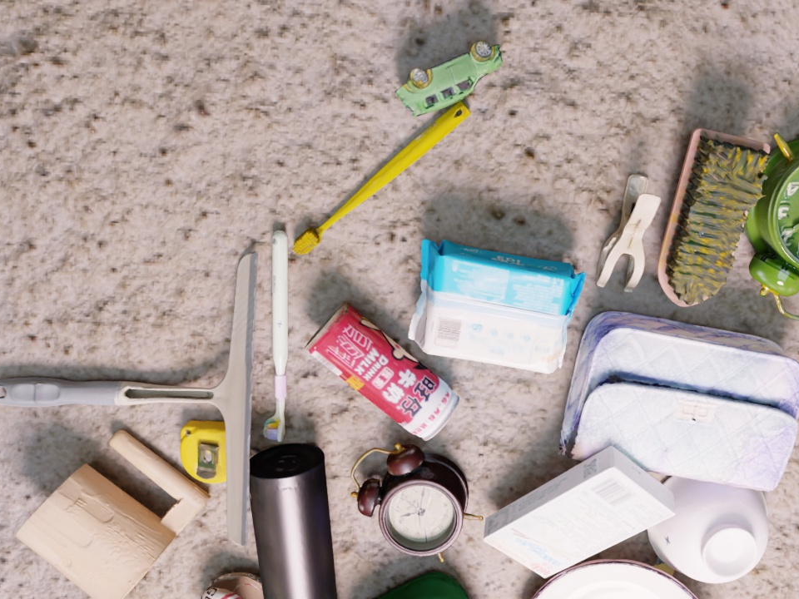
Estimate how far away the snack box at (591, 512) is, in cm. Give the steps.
Opposite edges: (500, 552), (650, 476)
True span across the view ≈ 15.0 cm
Span in pixels = √((650 − 500)² + (552 − 476)²) = 168 px
Focal length ≈ 760 px
Depth = focal length × true span ÷ span in pixels = 760 × 15.0 ÷ 168 = 67.9 cm
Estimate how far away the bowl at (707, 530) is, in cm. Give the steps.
Opposite edges: (647, 530), (768, 530)
True span across the view ≈ 11.2 cm
Span in pixels = 768 − 647 = 121 px
Depth = focal length × true span ÷ span in pixels = 760 × 11.2 ÷ 121 = 70.3 cm
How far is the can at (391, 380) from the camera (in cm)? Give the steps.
Opposite edges: (325, 323), (447, 420)
True span across the view ≈ 13.6 cm
Span in pixels = √((447 − 325)² + (420 − 323)²) = 156 px
Depth = focal length × true span ÷ span in pixels = 760 × 13.6 ÷ 156 = 66.3 cm
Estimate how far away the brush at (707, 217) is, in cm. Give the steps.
Opposite edges: (732, 134), (685, 307)
True span across the view ≈ 14.7 cm
Span in pixels = √((732 − 685)² + (307 − 134)²) = 179 px
Depth = focal length × true span ÷ span in pixels = 760 × 14.7 ÷ 179 = 62.4 cm
